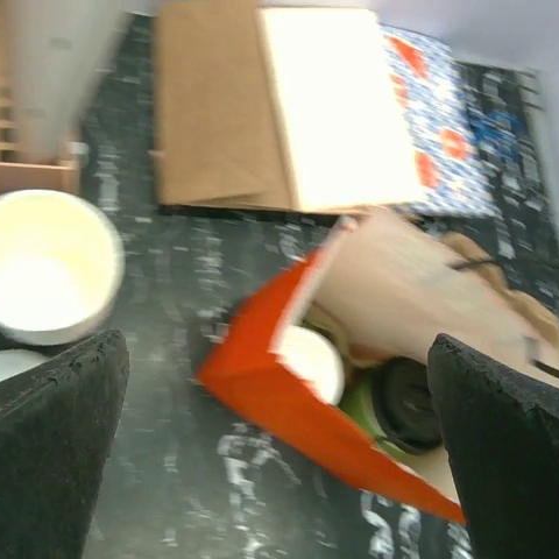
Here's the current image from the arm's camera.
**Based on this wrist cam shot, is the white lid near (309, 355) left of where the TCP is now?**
nope

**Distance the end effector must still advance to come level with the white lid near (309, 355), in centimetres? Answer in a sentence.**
The fingertips would come level with the white lid near (309, 355) after a forward move of 13.6 centimetres.

